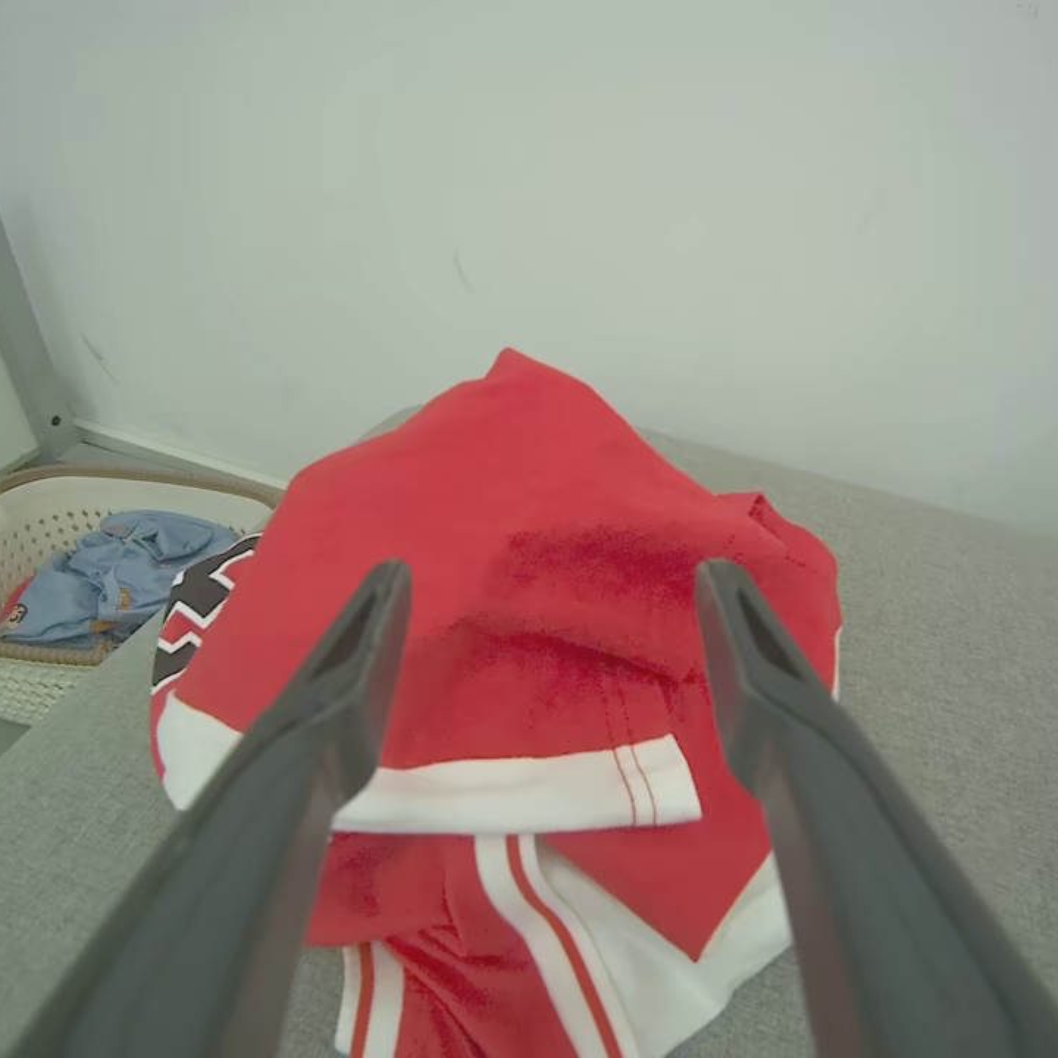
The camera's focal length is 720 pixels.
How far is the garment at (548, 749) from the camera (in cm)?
20.4
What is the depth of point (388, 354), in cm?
67.7
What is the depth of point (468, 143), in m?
0.547
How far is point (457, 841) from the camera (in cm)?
19.1
